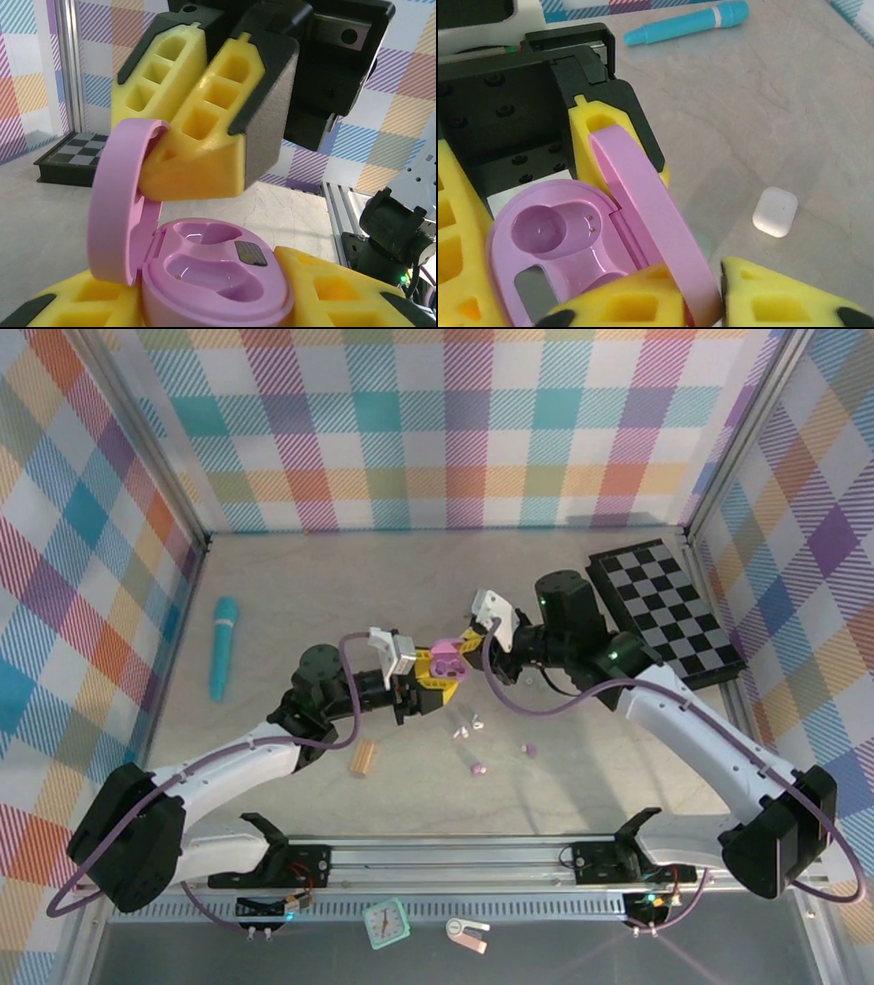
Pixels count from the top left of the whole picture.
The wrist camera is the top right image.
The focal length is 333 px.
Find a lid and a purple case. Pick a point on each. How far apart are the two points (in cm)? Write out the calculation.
Lid: pixel (649, 209), depth ≈ 7.2 cm
Purple case: pixel (553, 242), depth ≈ 10.2 cm
Difference in the image plane ≈ 3.8 cm
Depth difference = 10.2 - 7.2 = 3.0 cm
Distance = √(difference in the image plane² + depth difference²) = √(3.8² + 3.0²) = 4.8 cm
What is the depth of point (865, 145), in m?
0.48
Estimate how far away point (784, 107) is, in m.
0.51
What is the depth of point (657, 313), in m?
0.06
